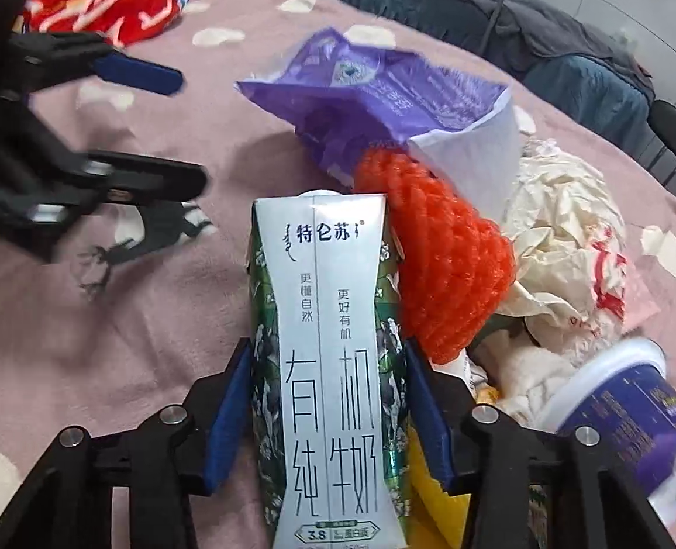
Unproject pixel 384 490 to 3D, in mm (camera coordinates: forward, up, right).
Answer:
(90, -63, 14)

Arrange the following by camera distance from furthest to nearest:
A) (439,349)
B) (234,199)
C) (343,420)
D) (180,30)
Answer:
(180,30) > (234,199) > (439,349) > (343,420)

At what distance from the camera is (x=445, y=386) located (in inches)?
3.47

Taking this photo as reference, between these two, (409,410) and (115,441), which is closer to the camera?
(115,441)

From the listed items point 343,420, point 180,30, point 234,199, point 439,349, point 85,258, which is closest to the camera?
point 343,420

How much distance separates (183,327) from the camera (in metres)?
0.14

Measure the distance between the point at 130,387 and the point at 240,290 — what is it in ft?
0.21

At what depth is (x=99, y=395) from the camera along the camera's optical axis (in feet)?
0.37

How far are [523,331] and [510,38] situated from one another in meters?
0.76

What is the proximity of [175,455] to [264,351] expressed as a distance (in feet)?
0.13

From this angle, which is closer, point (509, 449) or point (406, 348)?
point (509, 449)

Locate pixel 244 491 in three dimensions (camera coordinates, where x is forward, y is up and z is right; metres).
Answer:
(0.115, -0.082, -0.035)

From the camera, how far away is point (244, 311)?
149 mm

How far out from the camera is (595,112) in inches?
25.78

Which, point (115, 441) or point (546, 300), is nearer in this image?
point (115, 441)

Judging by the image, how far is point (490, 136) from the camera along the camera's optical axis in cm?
11.6

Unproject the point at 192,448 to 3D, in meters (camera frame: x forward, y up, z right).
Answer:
(0.068, -0.039, -0.032)

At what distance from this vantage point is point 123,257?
0.14 meters

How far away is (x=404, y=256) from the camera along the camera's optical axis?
0.11 metres

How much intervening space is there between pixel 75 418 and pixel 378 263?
128 millimetres

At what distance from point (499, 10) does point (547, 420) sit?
84.5 cm

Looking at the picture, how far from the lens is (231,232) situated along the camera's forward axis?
16.9 cm

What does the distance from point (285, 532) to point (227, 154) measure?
0.20 metres
